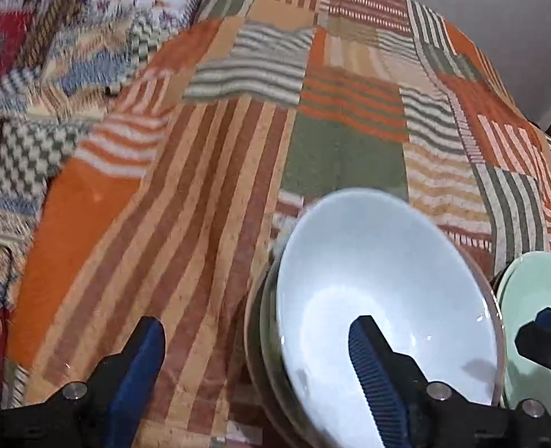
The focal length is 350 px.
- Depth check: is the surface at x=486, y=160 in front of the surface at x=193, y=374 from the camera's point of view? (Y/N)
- N
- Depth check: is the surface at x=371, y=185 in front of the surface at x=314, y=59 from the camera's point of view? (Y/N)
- Y
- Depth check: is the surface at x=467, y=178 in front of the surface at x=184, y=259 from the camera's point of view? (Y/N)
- N
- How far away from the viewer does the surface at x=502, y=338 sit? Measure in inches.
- 6.6 inches
